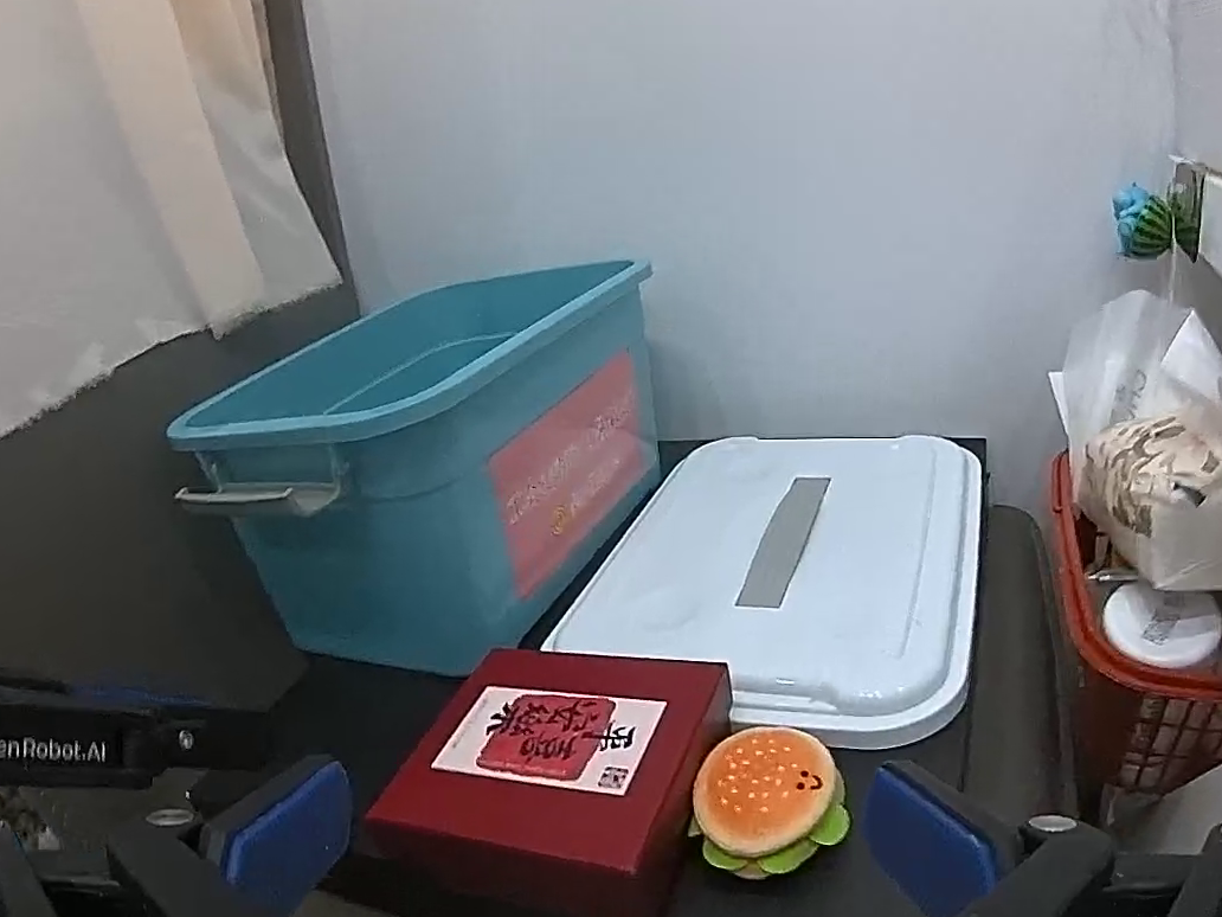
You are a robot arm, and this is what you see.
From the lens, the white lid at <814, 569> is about 43.5 cm away.
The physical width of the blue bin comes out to 26.5 cm.
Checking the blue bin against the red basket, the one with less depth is the red basket.
